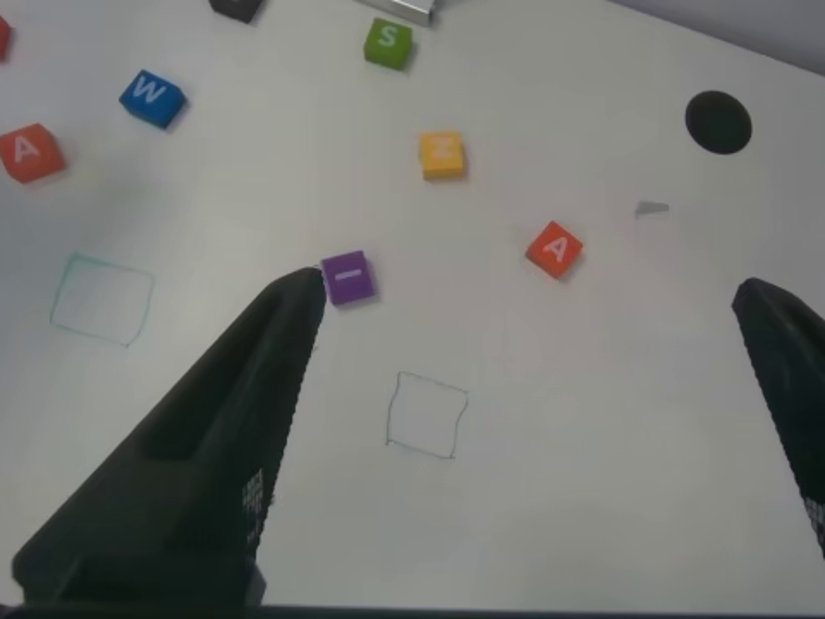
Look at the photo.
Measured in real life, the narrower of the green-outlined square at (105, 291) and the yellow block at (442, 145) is the yellow block.
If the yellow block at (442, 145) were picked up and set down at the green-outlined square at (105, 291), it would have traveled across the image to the left.
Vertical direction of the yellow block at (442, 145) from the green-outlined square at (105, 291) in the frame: up
